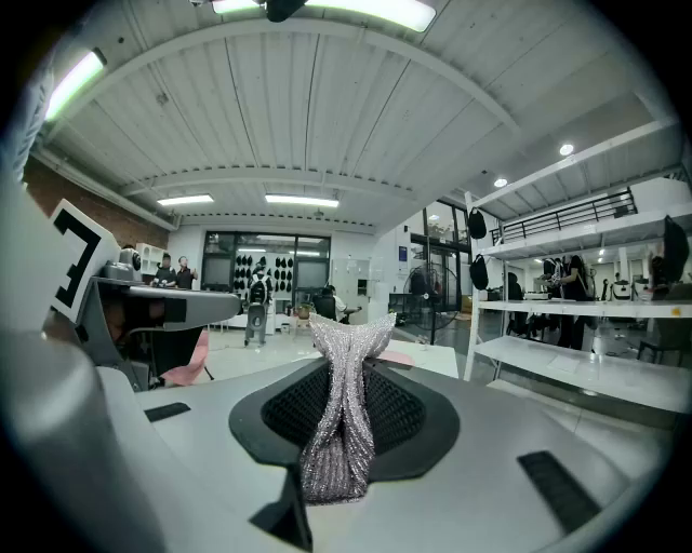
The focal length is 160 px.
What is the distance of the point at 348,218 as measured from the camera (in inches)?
152.84

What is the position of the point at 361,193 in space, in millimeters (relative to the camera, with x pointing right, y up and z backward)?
(270, 1564, -2808)

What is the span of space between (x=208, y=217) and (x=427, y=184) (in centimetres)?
497.5

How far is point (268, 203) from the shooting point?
10.148 feet

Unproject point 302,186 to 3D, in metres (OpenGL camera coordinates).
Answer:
(-0.786, 1.611, -2.575)

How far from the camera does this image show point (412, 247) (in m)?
4.852

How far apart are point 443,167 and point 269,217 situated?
12.407ft

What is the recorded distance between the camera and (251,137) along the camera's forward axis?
4.719 ft

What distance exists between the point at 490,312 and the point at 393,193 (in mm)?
4998

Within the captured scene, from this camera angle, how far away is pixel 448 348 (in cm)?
87.8

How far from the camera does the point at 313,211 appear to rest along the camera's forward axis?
3513mm

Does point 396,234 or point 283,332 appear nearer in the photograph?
point 283,332

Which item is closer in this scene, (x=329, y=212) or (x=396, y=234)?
(x=329, y=212)

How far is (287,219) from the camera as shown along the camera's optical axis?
378.9 centimetres

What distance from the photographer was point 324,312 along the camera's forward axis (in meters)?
2.562

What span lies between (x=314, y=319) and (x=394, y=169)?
8.846ft

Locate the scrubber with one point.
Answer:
(343,410)

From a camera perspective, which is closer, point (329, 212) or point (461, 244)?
point (329, 212)
